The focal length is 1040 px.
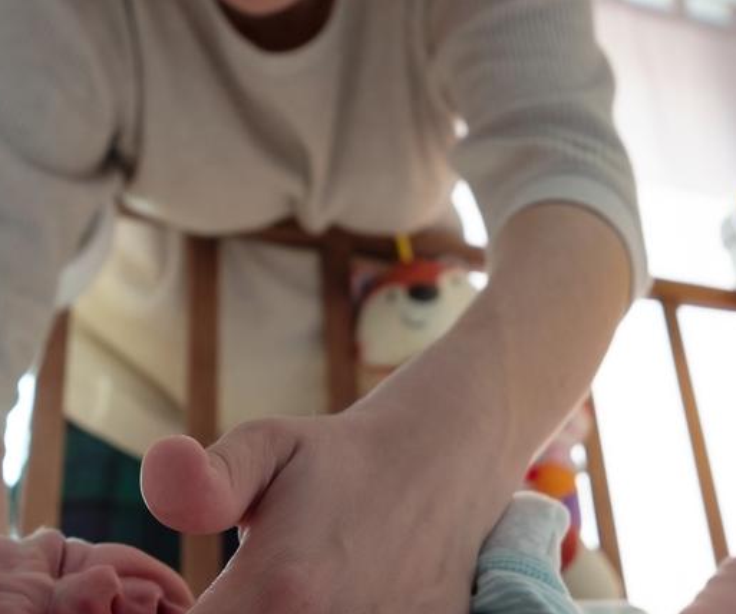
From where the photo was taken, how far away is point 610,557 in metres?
0.99

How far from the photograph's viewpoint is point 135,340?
99cm

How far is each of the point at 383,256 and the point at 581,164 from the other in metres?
0.43

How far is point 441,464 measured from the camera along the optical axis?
0.42m

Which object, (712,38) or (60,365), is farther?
(712,38)

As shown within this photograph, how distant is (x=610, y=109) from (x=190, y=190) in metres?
0.36

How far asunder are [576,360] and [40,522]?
49 centimetres

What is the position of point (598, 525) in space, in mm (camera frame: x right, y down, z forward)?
(222, 212, 1014)

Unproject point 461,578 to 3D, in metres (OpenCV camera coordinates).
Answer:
(0.04, 0.11, 0.43)

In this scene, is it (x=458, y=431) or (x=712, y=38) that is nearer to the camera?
(x=458, y=431)

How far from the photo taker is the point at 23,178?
761mm

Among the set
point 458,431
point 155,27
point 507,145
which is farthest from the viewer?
point 155,27

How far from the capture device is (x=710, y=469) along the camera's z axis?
113 cm

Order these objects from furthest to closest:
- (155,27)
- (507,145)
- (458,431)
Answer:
(155,27) → (507,145) → (458,431)

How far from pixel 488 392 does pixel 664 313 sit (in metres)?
0.82

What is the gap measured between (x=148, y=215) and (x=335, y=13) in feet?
0.88

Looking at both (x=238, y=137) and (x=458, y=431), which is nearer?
(x=458, y=431)

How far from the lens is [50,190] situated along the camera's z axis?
0.78 m

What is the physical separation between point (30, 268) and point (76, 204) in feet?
0.29

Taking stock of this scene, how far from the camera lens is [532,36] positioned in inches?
28.5

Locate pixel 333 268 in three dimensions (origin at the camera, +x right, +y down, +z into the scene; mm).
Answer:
(-34, -37, 1011)

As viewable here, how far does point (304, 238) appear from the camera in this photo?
40.0 inches

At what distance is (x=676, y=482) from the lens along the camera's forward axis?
116cm
